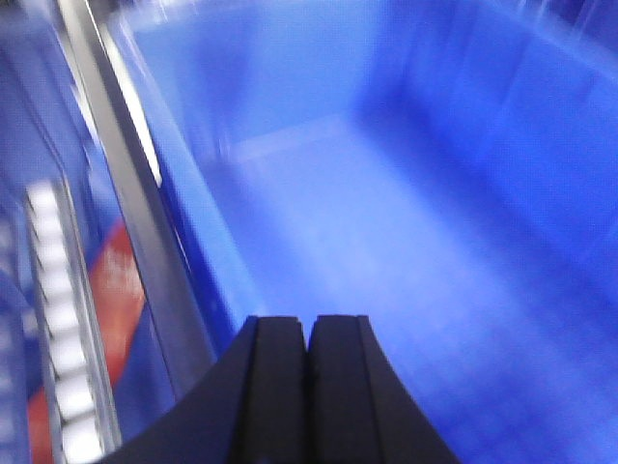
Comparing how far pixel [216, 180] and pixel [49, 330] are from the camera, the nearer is pixel [49, 330].
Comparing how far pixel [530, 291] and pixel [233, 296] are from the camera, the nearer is pixel [233, 296].
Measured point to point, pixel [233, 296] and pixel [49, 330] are 0.250 metres apart.
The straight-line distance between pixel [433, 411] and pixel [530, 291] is 0.138 metres.
